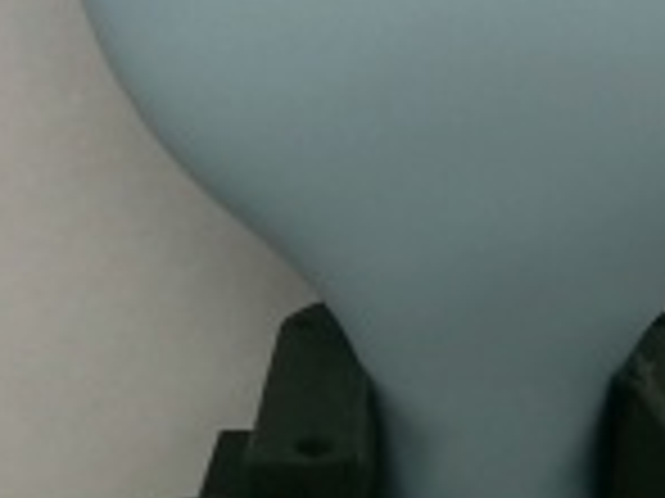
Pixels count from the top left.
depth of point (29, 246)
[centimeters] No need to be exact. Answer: roughly 12 centimeters
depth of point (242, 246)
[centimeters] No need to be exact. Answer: roughly 12 centimeters
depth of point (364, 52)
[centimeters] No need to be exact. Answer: roughly 7 centimeters
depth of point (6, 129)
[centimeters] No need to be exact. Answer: roughly 12 centimeters
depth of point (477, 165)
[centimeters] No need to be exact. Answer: roughly 8 centimeters
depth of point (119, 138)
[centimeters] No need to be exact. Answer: roughly 12 centimeters
